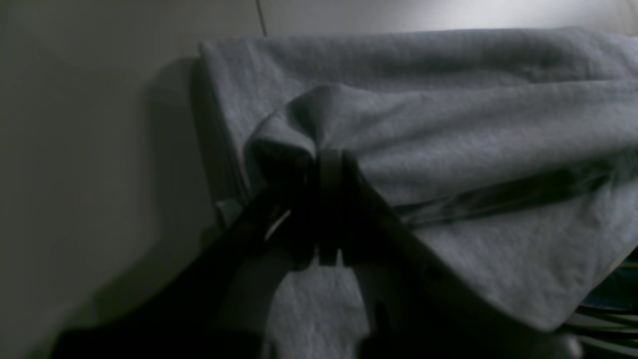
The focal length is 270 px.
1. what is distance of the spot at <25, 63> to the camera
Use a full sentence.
As far as I can tell, the spot at <25, 63> is 0.100 meters from the camera.
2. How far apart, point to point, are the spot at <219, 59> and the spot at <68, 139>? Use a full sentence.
The direct distance between the spot at <219, 59> and the spot at <68, 139> works out to 0.067 meters.
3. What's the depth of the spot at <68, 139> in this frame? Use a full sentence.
In camera coordinates, the spot at <68, 139> has a depth of 0.104 meters.
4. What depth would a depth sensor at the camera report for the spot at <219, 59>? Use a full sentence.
The camera is separated from the spot at <219, 59> by 0.120 meters.
